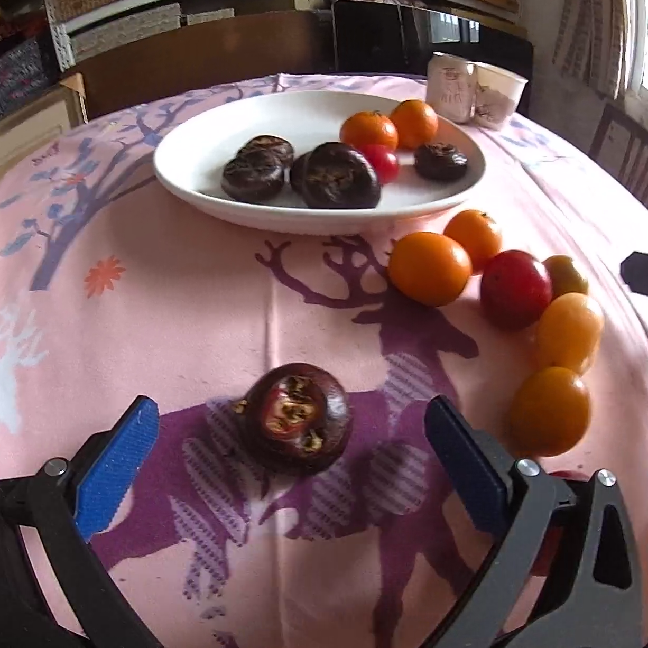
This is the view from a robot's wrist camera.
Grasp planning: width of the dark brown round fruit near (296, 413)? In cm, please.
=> 3.8cm
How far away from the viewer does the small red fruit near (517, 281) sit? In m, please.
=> 0.123m
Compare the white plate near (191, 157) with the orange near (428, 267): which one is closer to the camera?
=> the orange
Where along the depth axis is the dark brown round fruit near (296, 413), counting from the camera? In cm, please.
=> 10.4cm
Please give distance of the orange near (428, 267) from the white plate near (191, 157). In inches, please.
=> 8.0in
